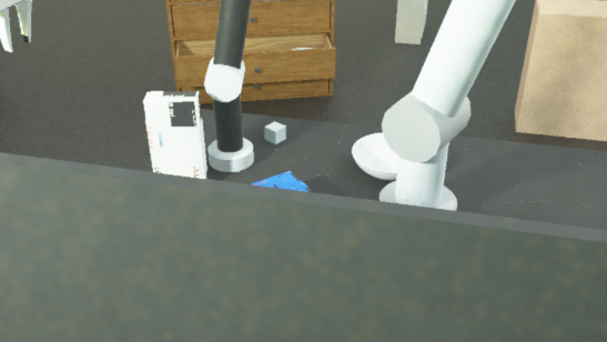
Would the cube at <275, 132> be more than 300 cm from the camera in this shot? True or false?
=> false
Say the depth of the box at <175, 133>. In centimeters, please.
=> Around 116.6 cm.
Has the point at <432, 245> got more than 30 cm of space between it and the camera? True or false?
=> true
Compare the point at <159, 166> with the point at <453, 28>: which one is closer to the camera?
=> That would be the point at <453, 28>.
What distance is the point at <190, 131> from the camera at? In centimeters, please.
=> Depth: 116.4 cm.
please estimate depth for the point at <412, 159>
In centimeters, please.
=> It's 104.2 cm away.
